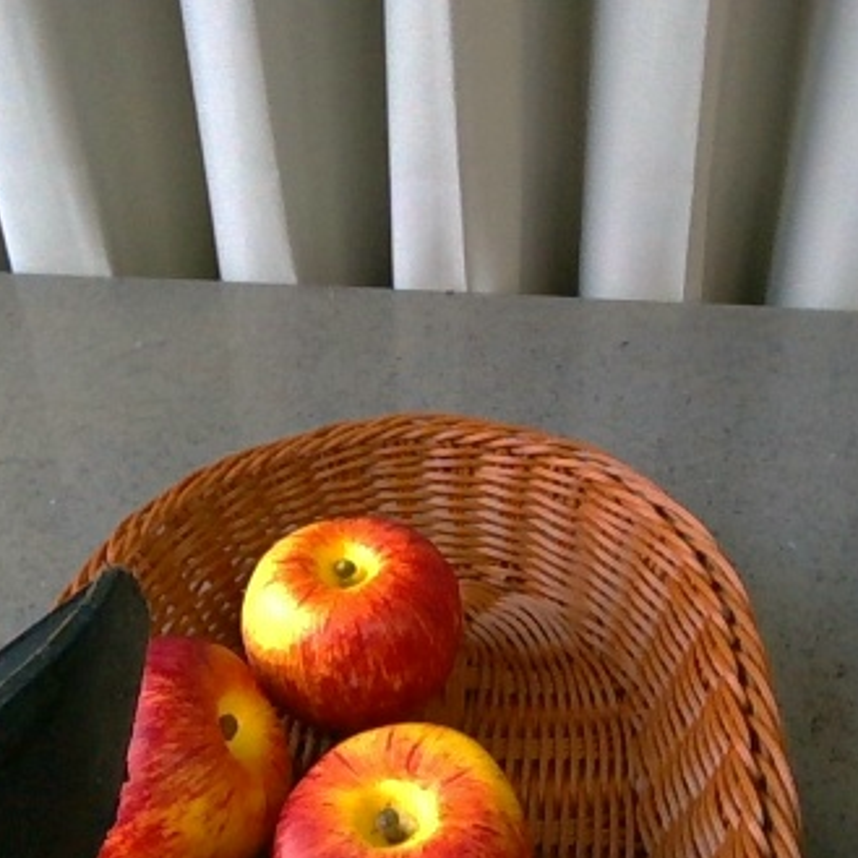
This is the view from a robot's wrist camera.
Input: left shift needed to align gripper with the woven orange basket at (676,632)? Write 1 for yes and 0 for no.
Output: 0
Input: How far should I advance the hand so its fingertips are level with the woven orange basket at (676,632)?
Output: Roughly 19.2 cm.
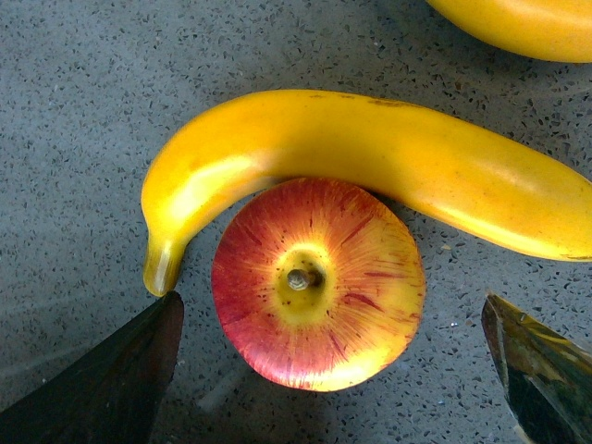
Input: left shift needed to align gripper with the banana at (370,157)? Write 1 for yes and 0 for no.
Output: 0
Input: How far should I advance the hand so its fingertips are level with the banana at (370,157)?
Output: Roughly 4.4 cm.
